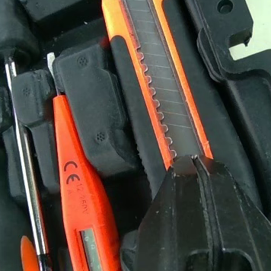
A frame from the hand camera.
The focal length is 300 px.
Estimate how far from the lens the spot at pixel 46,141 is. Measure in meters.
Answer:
0.110 m
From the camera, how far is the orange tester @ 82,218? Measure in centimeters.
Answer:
9.9 cm
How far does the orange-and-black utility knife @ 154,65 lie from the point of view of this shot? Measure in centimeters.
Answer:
10.2 cm
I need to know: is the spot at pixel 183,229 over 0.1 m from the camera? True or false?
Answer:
False
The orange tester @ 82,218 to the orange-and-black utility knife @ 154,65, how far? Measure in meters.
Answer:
0.055 m
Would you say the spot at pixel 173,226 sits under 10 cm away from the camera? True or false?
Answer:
True
